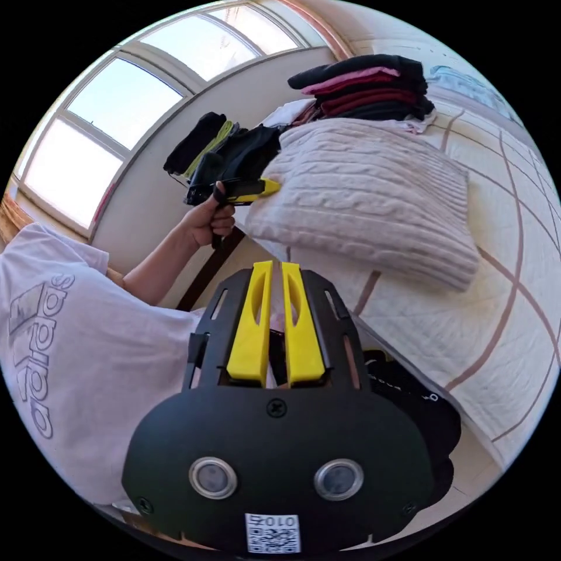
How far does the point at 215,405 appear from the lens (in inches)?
1.75

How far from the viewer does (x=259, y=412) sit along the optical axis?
0.04 metres

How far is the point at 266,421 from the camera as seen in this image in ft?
0.14

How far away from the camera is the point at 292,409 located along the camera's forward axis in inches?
1.76

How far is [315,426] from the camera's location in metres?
0.04

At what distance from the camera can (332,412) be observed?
4.3cm

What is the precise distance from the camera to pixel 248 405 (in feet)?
0.15

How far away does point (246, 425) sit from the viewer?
0.131ft
